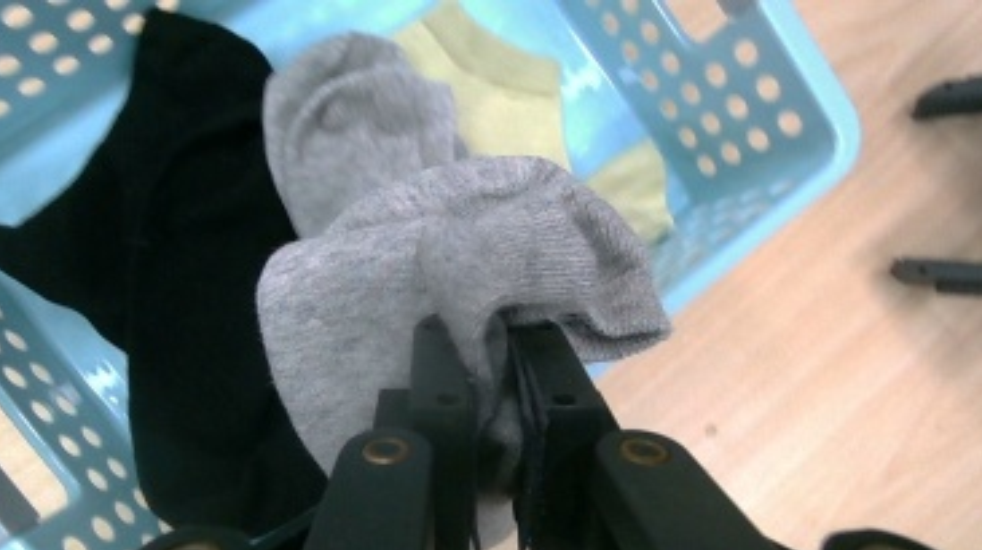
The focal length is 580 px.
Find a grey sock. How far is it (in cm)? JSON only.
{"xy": [486, 245], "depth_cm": 10.3}
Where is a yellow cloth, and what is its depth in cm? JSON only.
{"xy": [503, 81], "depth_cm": 25.9}
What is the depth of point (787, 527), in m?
0.282
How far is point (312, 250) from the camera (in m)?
0.121
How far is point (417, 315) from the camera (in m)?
0.113
